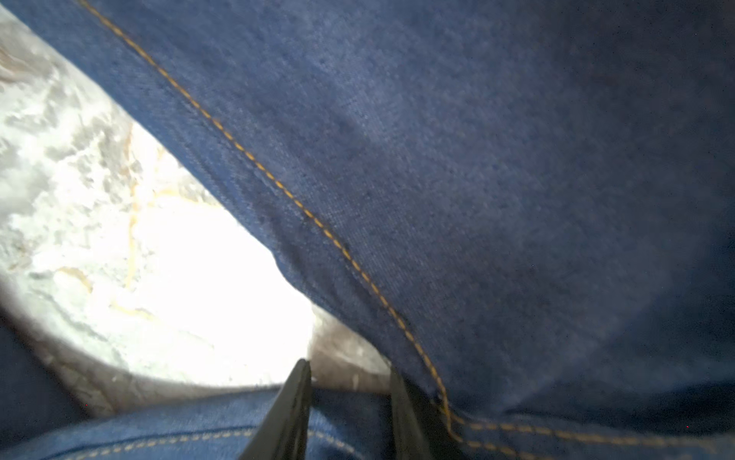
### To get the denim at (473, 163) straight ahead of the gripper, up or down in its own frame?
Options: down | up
up

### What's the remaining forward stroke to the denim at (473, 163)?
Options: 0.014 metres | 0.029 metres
0.014 metres

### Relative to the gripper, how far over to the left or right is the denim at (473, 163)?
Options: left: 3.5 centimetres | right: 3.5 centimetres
right: 3.5 centimetres

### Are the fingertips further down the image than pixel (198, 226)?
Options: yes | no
yes

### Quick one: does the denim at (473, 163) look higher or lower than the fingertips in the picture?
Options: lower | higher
higher

